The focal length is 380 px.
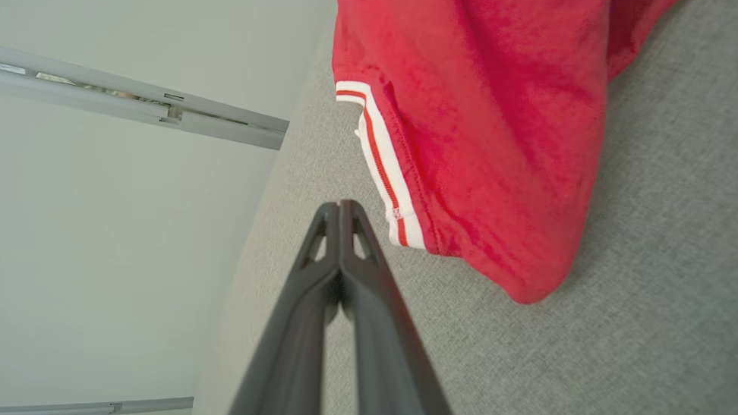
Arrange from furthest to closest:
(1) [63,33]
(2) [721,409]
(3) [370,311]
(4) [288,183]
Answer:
1. (1) [63,33]
2. (4) [288,183]
3. (2) [721,409]
4. (3) [370,311]

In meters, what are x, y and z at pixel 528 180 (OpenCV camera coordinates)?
(0.055, -0.009, 0.137)

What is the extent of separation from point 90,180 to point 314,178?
641 mm

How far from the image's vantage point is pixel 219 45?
65.3 centimetres

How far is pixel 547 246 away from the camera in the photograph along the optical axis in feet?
0.463

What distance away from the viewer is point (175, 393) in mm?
1203

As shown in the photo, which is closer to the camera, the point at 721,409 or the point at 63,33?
the point at 721,409

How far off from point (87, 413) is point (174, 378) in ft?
0.882

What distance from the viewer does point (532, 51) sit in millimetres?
128

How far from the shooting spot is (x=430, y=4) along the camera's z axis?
0.466 feet

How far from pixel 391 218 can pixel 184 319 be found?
106.3 cm

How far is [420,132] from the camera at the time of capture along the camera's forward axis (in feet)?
0.578

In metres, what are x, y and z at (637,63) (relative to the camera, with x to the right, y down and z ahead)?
(0.099, -0.054, 0.145)

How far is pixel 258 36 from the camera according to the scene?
0.667 m

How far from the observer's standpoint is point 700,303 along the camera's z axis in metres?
0.127

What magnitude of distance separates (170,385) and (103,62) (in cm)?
105.2

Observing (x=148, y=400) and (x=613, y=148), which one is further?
(x=148, y=400)

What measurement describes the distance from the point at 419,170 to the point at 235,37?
626mm

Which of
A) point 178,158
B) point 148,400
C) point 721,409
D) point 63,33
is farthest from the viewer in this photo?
point 148,400

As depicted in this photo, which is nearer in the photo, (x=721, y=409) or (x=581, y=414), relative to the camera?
(x=721, y=409)

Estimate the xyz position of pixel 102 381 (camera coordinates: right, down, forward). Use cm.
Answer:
(-81.2, 53.7, 108.3)

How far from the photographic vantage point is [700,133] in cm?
13.1

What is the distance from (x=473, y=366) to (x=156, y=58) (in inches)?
27.88
